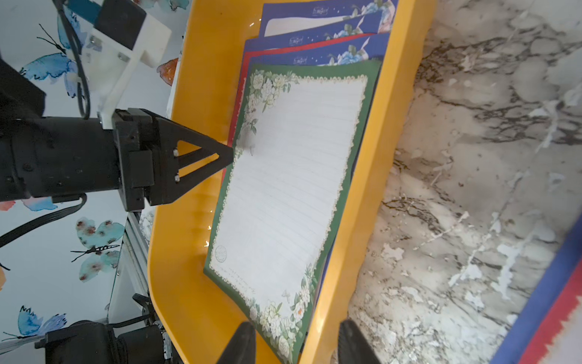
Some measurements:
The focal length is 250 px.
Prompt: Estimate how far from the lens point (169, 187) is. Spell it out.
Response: twenty centimetres

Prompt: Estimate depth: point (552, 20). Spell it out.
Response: fourteen centimetres

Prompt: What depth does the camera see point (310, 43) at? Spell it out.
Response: twenty-four centimetres

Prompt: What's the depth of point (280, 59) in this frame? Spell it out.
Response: twenty-seven centimetres

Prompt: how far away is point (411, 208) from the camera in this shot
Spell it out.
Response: eighteen centimetres

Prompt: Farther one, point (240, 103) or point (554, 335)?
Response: point (240, 103)

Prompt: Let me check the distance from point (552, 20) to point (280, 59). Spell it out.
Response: twenty centimetres

